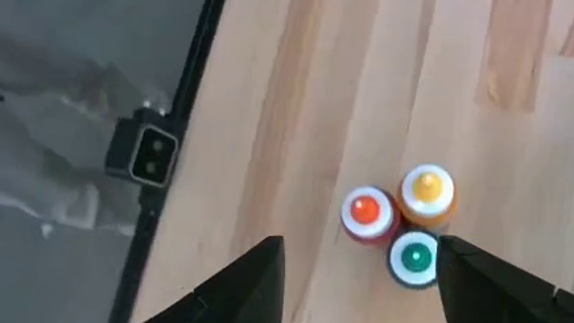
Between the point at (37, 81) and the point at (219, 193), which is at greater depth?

Farther: the point at (37, 81)

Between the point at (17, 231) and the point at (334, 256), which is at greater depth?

Farther: the point at (17, 231)

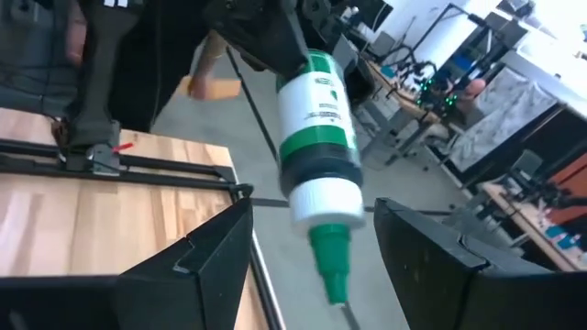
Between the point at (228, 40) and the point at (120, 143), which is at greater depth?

Farther: the point at (120, 143)

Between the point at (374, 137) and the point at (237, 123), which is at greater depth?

Farther: the point at (374, 137)

